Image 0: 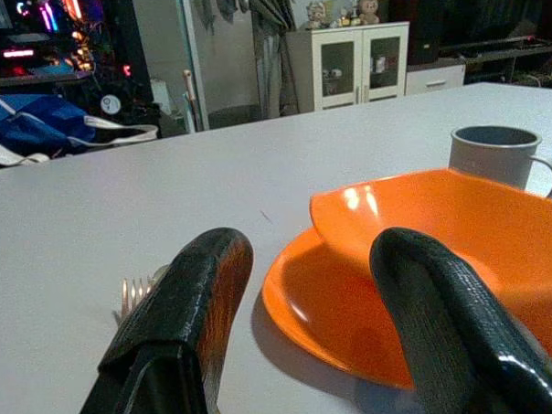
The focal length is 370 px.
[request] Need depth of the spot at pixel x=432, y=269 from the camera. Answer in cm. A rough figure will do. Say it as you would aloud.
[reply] Seven centimetres.
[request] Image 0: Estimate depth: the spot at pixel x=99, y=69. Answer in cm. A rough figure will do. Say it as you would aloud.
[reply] One hundred eleven centimetres.
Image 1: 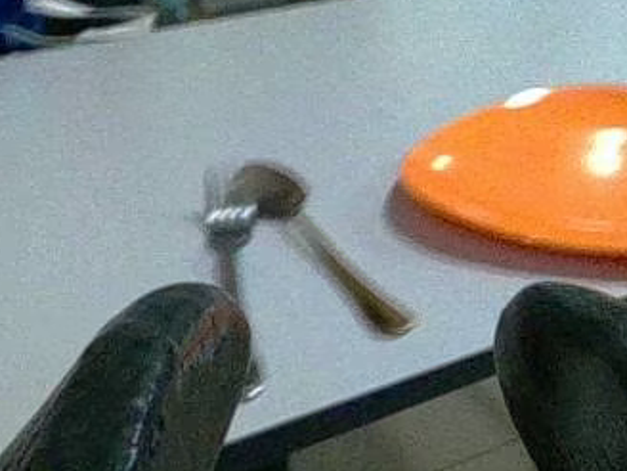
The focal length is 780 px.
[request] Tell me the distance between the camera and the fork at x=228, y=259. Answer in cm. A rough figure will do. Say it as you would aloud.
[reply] Thirty-nine centimetres.
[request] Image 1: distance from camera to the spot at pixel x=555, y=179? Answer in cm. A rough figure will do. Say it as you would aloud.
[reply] Forty-four centimetres.
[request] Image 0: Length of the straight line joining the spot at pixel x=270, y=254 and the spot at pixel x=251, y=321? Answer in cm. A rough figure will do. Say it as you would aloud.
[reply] Eight centimetres.
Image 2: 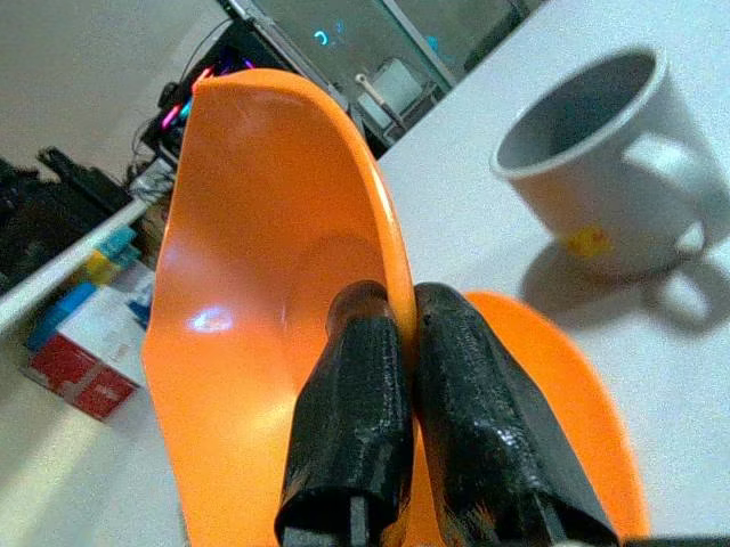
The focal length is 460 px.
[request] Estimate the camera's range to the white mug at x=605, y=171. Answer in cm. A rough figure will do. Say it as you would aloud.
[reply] Eighteen centimetres.
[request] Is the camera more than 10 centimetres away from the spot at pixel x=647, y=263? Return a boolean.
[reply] True
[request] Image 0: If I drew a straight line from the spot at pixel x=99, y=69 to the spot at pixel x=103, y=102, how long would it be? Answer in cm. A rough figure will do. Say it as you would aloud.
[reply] Twenty-five centimetres.
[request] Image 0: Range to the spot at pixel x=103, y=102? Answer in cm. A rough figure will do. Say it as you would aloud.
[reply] Ninety-three centimetres.
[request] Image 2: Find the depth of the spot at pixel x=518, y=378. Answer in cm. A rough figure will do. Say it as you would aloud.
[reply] Seven centimetres.
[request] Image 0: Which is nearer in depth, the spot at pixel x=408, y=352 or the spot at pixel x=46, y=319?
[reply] The spot at pixel x=408, y=352.
